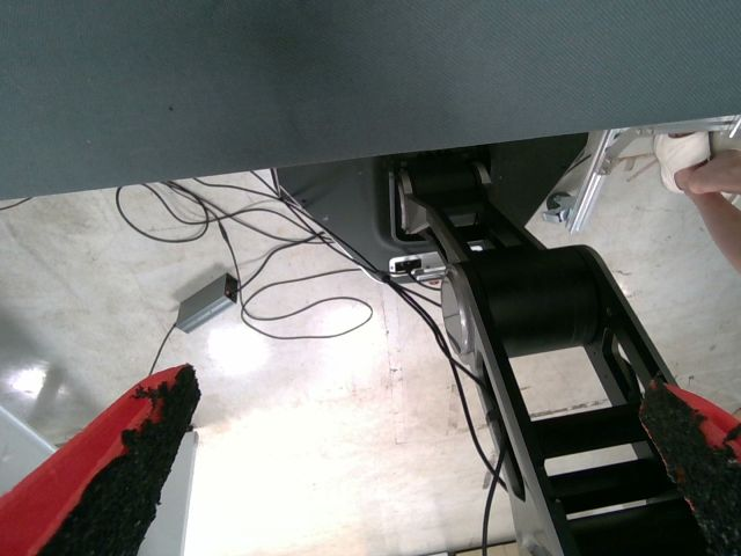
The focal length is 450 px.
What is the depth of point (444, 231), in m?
0.662
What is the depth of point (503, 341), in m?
0.472
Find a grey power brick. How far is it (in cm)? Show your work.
Pixel: (210, 304)
Edges: (174, 325), (237, 282)
Size in pixels = √((237 - 174)² + (325 - 282)²) = 76 px
Physical size ≈ 18.6 cm
Distance from the camera = focal length × physical size / size in pixels = 450 × 18.6 / 76 = 110.1 cm
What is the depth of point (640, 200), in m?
1.098
